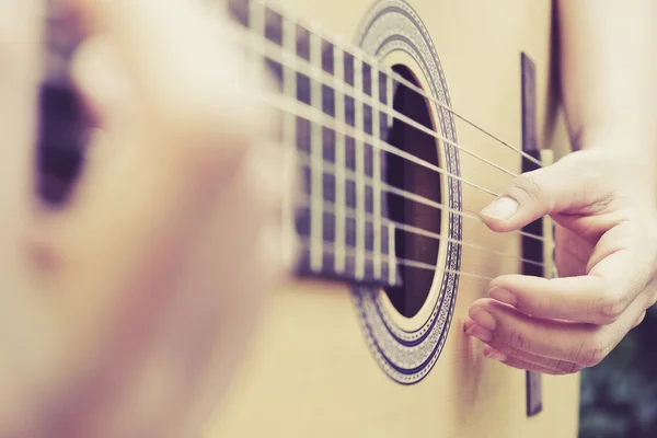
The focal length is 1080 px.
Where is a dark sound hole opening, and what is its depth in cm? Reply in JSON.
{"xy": [410, 207], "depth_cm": 37.0}
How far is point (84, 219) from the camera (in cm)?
21.6
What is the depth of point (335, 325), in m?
0.31
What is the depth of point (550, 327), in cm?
39.5
